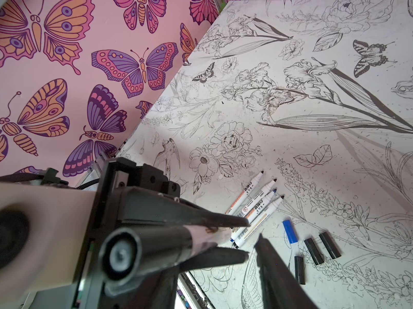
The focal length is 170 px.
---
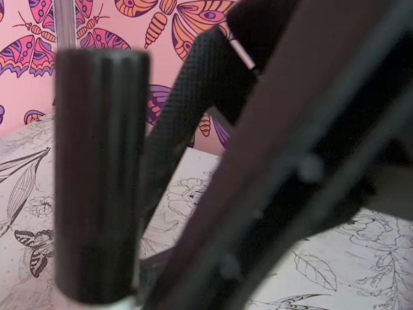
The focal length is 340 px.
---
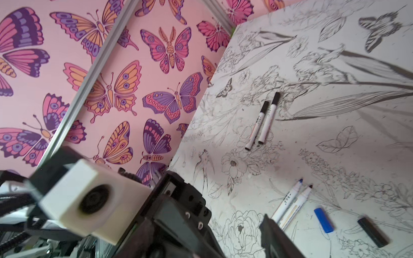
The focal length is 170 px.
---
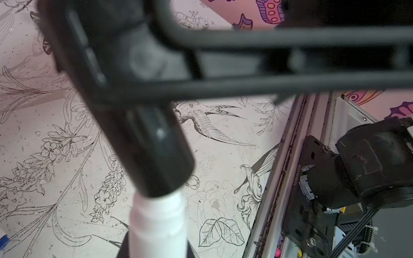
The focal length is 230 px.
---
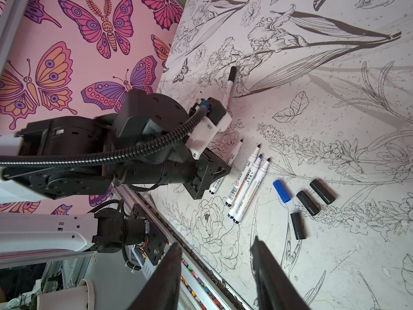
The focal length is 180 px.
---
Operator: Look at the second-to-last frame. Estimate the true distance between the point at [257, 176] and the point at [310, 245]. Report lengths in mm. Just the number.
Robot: 103
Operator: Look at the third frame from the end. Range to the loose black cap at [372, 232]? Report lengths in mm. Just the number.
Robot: 231
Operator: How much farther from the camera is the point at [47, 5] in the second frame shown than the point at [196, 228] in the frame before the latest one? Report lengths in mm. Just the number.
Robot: 386
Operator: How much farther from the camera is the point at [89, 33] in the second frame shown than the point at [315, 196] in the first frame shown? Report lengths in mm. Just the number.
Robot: 445
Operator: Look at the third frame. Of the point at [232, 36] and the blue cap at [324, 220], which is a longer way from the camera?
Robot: point at [232, 36]
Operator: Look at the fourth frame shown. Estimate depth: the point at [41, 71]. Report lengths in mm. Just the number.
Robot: 284
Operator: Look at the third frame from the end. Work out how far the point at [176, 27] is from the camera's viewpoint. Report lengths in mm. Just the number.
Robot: 709
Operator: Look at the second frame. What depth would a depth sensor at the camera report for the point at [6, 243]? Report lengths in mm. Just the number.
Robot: 405
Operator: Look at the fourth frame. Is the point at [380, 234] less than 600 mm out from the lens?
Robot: Yes.
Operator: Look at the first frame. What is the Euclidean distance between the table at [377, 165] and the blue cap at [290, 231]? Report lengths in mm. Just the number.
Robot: 173
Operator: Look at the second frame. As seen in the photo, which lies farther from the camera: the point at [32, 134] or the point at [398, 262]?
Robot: point at [32, 134]
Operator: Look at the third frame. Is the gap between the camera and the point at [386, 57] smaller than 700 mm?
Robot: Yes.
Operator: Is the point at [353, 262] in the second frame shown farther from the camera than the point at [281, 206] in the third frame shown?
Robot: Yes.
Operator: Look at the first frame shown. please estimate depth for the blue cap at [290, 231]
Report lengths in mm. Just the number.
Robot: 288
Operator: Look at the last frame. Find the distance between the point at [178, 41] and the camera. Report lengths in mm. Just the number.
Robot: 642
